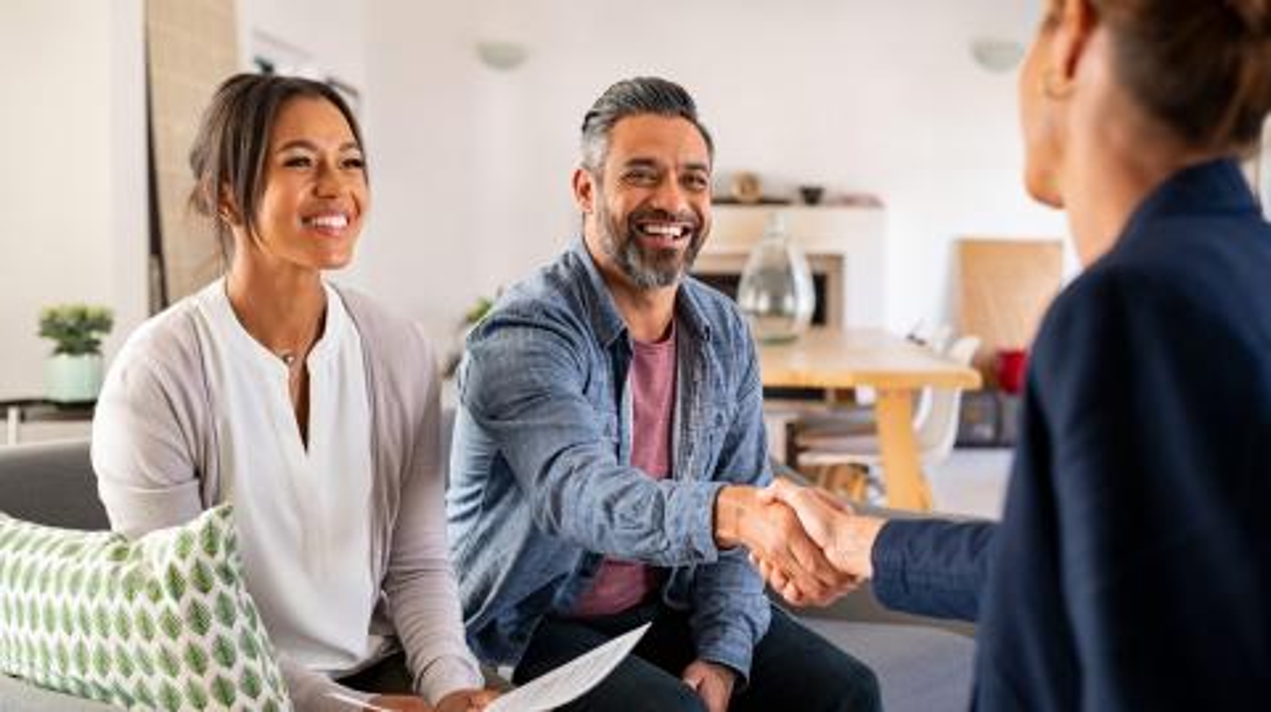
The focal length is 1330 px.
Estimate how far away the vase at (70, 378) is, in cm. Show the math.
Edge pixels: (44, 377), (102, 377)
Physical span ~ 16.2 cm
Apparent span = 102 - 44 = 58 px
Distance = focal length * physical span / apparent span = 1330 * 16.2 / 58 = 371.5 cm
